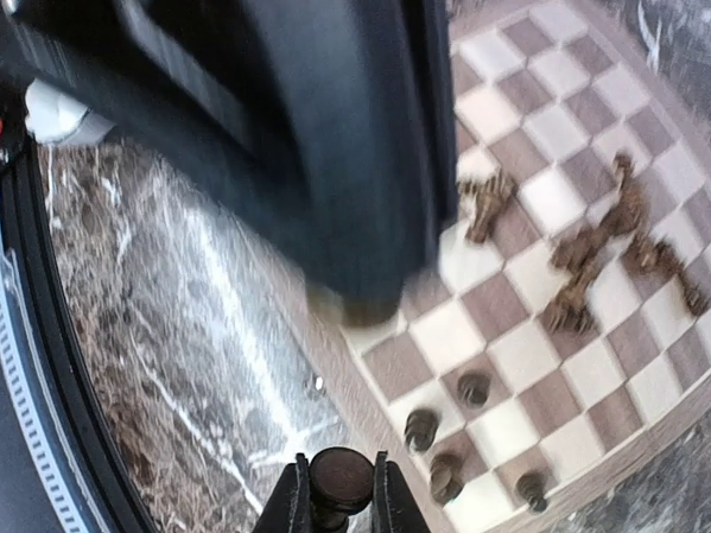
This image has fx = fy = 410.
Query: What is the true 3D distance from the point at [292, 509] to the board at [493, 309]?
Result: approximately 159mm
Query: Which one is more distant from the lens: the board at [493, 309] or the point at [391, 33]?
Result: the board at [493, 309]
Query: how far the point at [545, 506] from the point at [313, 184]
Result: approximately 201mm
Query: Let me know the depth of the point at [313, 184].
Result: approximately 38mm
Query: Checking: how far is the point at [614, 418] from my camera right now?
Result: approximately 182mm
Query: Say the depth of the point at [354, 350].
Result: approximately 212mm
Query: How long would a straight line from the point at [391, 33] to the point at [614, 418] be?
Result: approximately 230mm
